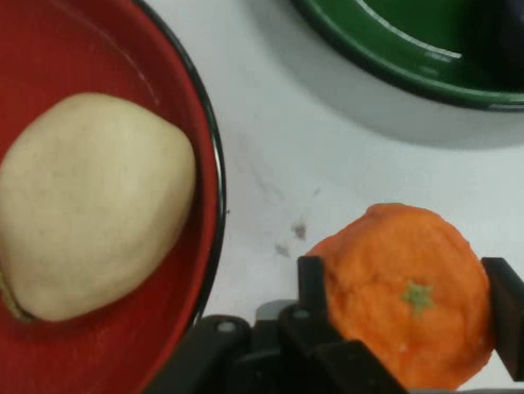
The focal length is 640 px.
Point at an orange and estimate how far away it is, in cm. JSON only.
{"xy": [408, 308], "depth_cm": 15.9}
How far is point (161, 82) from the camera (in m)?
0.274
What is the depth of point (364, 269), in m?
0.163
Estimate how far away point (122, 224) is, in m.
0.227
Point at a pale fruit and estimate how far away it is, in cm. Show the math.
Pixel: (90, 206)
Edge pixels: (37, 319), (133, 103)
Size in the image = sqrt((133 - 37)**2 + (319 - 103)**2) = 236 px
Physical size ~ 8.8 cm
Distance from the camera = focal length * physical size / size in the image = 640 * 8.8 / 236 = 23.9 cm
